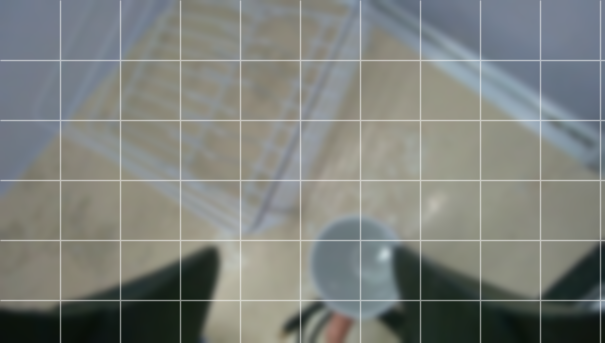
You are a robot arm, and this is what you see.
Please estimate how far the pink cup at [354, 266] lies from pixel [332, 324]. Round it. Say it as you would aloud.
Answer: Nine centimetres.
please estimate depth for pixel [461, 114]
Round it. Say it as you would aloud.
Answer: Thirty-five centimetres.
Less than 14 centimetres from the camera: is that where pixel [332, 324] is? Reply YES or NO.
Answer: NO.
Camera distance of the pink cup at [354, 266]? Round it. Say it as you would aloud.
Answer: Thirty-four centimetres.
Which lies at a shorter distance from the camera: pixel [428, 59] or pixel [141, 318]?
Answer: Pixel [141, 318].
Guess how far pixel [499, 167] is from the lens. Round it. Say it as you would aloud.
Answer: Thirty-two centimetres.
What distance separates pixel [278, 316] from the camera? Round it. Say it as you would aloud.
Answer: Thirty-seven centimetres.
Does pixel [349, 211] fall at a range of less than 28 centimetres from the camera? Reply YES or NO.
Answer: NO.
